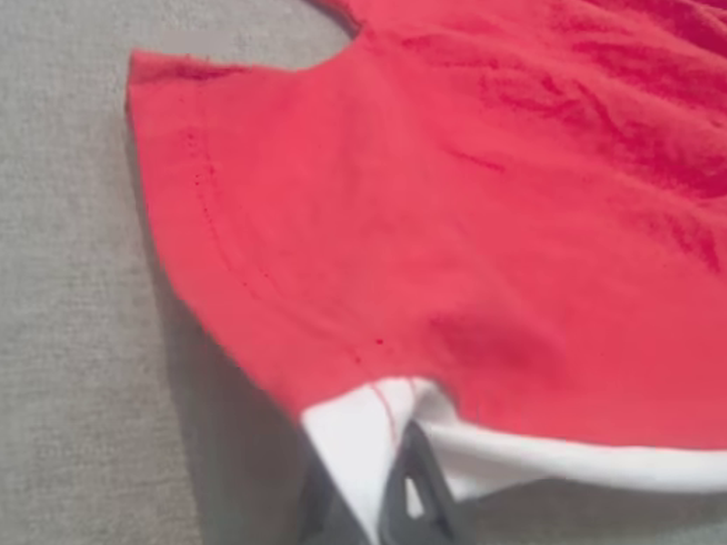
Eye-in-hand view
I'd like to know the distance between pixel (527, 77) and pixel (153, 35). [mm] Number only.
118
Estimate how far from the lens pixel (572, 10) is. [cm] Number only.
27.8
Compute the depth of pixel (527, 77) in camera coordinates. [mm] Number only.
233
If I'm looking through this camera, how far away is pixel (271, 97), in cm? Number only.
19.1
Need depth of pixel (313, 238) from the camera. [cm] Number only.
15.5
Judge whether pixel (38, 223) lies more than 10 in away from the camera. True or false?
false
